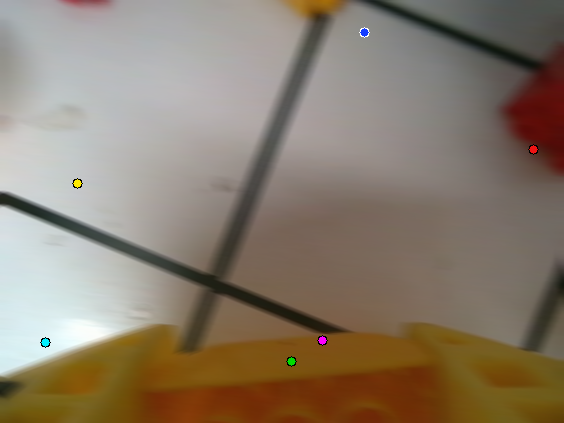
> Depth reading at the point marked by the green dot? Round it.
Approximately 0.08 meters.
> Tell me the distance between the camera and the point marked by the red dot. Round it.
It's roughly 0.11 meters from the lens.
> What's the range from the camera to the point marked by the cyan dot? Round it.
Close to 0.11 meters.
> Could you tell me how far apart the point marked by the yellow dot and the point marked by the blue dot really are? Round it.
Looks like 0.10 meters.
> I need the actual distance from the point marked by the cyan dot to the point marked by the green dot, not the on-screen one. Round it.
0.08 meters or so.
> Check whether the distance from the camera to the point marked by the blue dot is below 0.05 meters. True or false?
False
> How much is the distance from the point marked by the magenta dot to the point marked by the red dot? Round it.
Looks like 0.09 meters.
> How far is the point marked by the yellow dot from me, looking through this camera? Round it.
The point marked by the yellow dot sits about 0.11 meters away.
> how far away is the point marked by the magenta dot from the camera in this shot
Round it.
It's 0.09 meters away.
